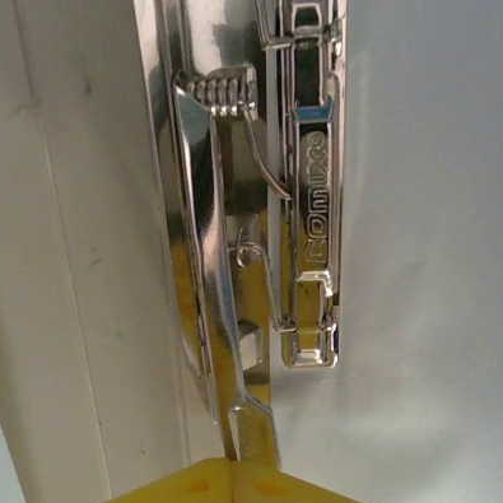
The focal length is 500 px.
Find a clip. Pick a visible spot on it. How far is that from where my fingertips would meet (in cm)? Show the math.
Where the fingertips would meet: at (236, 484), depth ≈ 9.4 cm
Clip: at (241, 85), depth ≈ 7.1 cm
Ahead = object depth - fingertip depth = 7.1 - 9.4 = -2.3 cm
Right of the fingertips ≈ 0.0 cm
Down from the fingertips ≈ -6.5 cm
Total distance = √(ahead² + right² + down²) = √((-2.3)² + 0.0² + (-6.5)²) = 6.9 cm
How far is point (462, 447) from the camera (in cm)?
10.7
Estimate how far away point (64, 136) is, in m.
0.09
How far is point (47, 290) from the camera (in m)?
0.10
